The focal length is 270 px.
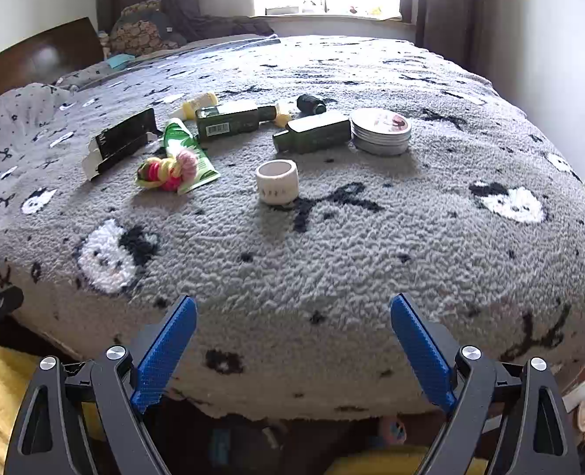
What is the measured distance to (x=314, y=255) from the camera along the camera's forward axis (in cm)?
17.9

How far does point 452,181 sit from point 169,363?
26.7 centimetres

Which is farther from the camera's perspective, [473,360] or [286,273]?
[286,273]

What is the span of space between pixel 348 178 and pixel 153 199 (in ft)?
0.600

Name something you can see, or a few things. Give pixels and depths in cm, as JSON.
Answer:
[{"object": "green bottles", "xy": [231, 123], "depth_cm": 30.4}]

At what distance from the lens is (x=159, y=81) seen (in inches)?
24.15

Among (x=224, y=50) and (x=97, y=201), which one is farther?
(x=224, y=50)

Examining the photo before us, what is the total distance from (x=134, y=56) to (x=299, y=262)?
1.699 metres

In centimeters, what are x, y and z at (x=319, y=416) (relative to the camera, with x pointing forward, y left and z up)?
(23.1, -2.8, -18.3)

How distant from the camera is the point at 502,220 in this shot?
0.182 meters

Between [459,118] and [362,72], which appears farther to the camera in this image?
[362,72]

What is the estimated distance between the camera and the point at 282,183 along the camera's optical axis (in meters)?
0.200

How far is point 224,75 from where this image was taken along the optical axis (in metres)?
0.539

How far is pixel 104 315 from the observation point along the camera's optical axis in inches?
6.94

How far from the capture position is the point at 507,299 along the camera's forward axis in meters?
0.141

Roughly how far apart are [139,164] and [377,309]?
30.7cm

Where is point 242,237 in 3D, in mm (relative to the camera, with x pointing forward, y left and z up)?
(192, 36, 0)

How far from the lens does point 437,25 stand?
3.373 feet
